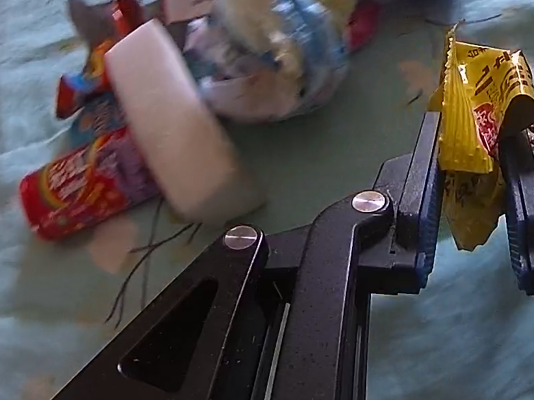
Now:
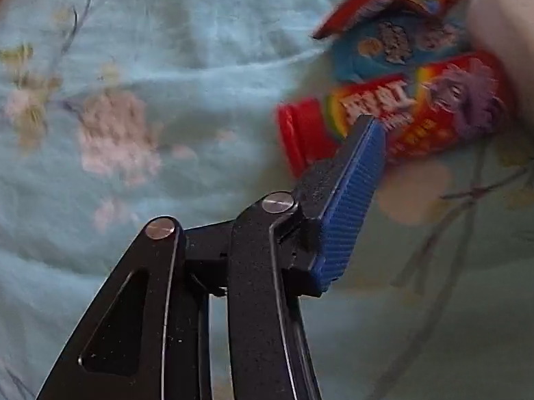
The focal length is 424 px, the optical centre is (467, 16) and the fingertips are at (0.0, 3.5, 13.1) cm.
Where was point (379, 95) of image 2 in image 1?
[67, 165]
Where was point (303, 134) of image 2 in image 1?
[28, 202]
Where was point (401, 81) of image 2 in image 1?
[82, 151]
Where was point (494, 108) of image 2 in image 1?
[145, 170]
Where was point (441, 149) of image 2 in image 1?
[123, 208]
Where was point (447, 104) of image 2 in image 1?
[106, 170]
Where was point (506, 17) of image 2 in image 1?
[117, 89]
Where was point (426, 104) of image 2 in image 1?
[93, 170]
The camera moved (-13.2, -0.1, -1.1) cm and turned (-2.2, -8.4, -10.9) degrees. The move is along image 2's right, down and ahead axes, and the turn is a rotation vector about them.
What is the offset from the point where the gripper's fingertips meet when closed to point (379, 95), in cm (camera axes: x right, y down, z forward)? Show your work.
Same point in image 1: (67, 165)
Lens distortion: too large to triangulate
Depth ≈ 15.1 cm
Right of the camera = (x − centre x) × depth / focal length = (379 − 467) × 15.1 / 424 = -3.1 cm
Down from the camera = (y − centre y) × depth / focal length = (95 − 16) × 15.1 / 424 = 2.8 cm
Offset = (right, down, depth) − fingertips = (-3.1, 2.8, 15.1) − (0.0, 3.5, 13.1) = (-3.1, -0.7, 2.0) cm
Between the fingers? no
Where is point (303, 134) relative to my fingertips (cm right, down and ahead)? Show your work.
Same point in image 1: (28, 202)
Lens distortion: too large to triangulate
Depth ≈ 13.6 cm
Right of the camera ≈ -5.7 cm
Down from the camera ≈ 4.1 cm
Offset = (right, down, depth) − fingertips = (-5.7, 4.1, 13.6) − (0.0, 3.5, 13.1) = (-5.7, 0.6, 0.5) cm
Between the fingers? no
